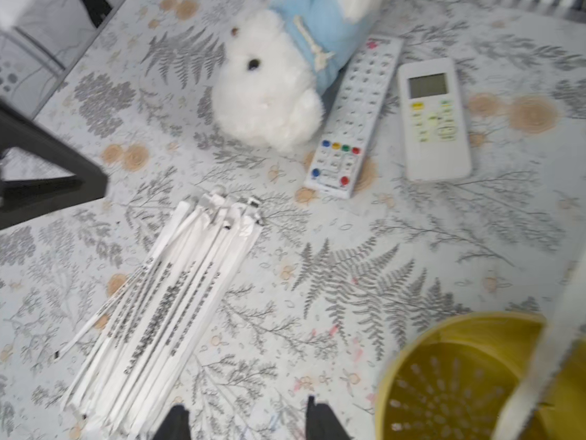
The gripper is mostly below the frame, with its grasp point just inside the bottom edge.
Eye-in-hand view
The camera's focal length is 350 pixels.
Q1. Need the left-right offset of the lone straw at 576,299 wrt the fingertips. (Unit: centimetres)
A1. Right 12.6 centimetres

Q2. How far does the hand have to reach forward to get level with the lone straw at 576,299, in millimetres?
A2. ~48 millimetres

